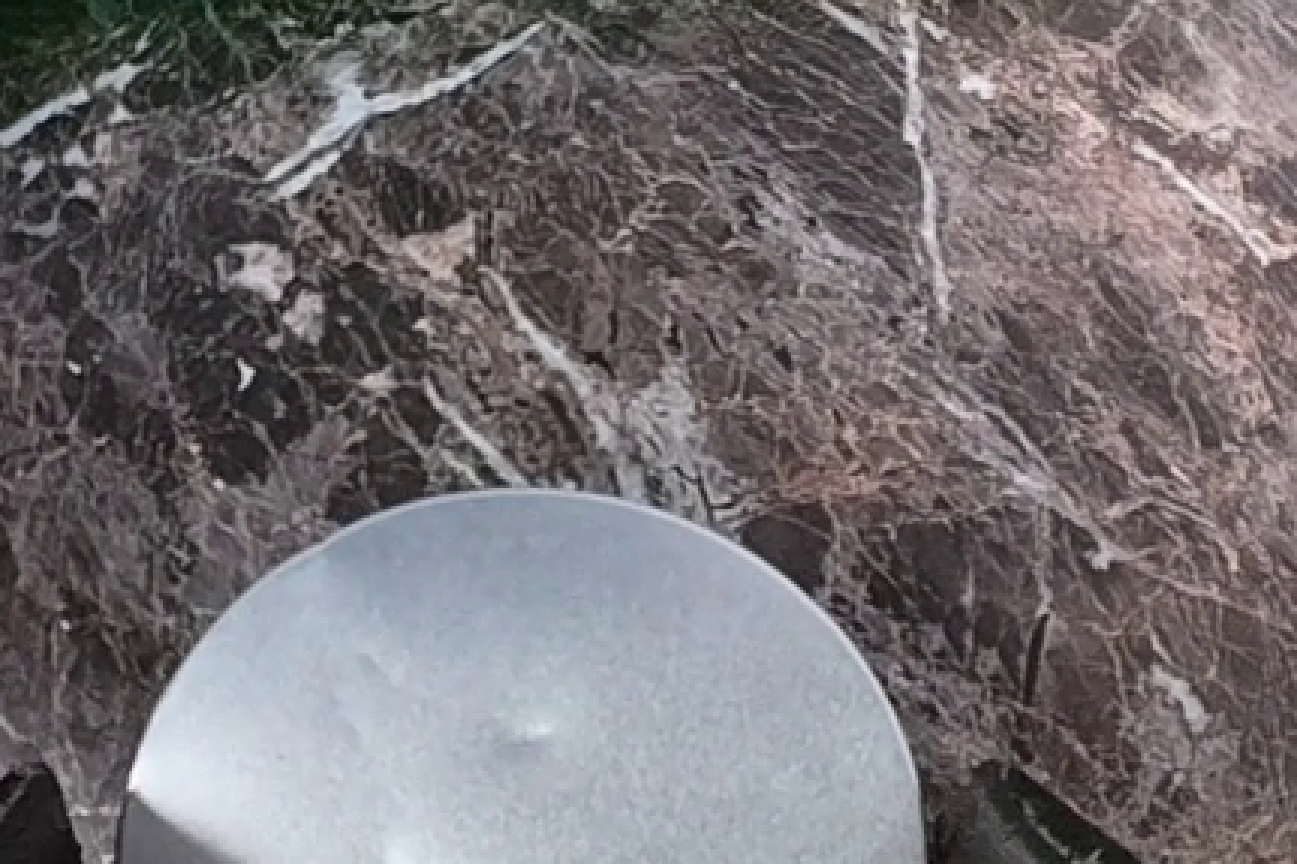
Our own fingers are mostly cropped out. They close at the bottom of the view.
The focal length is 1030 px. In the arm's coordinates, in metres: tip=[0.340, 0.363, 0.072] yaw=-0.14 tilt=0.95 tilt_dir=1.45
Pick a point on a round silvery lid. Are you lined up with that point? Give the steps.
Round silvery lid: at (525, 763)
Going straight down, the gripper lands at: (511, 839)
Gap right in the picture: about 0.002 m
Gap up in the picture: about 0.007 m
Picture right, in the arm's axes = (cos(yaw), sin(yaw)) = (cos(-0.14), sin(-0.14)) = (0.990, -0.140)
Picture up, in the arm's axes = (-sin(yaw), cos(yaw)) = (0.140, 0.990)
Move = gap right * picture right + gap up * picture up = 0.002 * (0.990, -0.140) + 0.007 * (0.140, 0.990) = (0.003, 0.007) m
Target = tip + move = (0.340, 0.363) + (0.003, 0.007) = (0.343, 0.370) m
Length of the move = sqrt(0.003^2 + 0.007^2) = 0.008 m
Lined up (within 0.02 m)? 0.008 < 0.02, so yes
